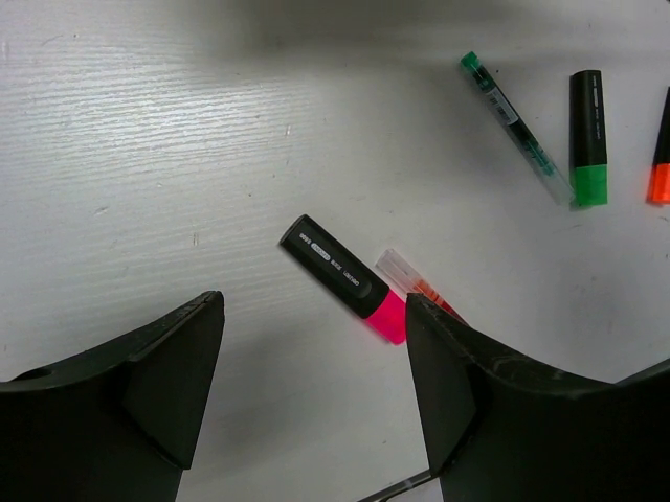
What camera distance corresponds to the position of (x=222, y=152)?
23.0 cm

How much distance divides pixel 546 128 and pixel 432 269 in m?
0.147

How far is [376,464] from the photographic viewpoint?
0.949 ft

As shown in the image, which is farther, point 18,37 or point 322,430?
point 322,430

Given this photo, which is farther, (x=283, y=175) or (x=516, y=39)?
(x=516, y=39)

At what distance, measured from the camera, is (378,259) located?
27.3cm

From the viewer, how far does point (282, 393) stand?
258 millimetres

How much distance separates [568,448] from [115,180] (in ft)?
0.727

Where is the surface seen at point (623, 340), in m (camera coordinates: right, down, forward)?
(0.274, 0.079, 0.375)

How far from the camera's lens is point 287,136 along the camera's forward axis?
242 millimetres

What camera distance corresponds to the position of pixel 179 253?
0.745 ft

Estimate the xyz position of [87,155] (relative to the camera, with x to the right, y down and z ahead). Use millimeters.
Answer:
(-121, -50, 206)

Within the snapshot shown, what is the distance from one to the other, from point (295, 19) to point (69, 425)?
0.240 meters

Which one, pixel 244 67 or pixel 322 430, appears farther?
pixel 322 430

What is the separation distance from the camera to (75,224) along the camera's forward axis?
207 mm

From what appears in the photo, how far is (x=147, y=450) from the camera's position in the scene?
89 millimetres

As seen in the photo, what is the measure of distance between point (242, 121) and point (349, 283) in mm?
113
